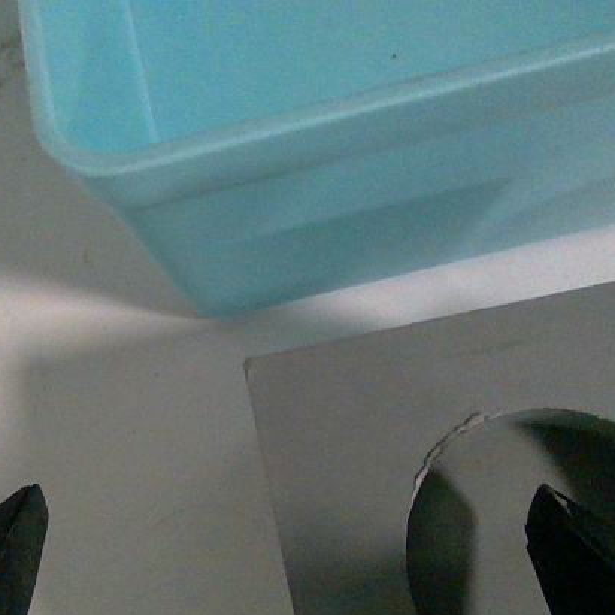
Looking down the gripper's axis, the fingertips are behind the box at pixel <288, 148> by 26 millimeters.
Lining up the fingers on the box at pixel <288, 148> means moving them 2 millimeters right and 51 millimeters up.
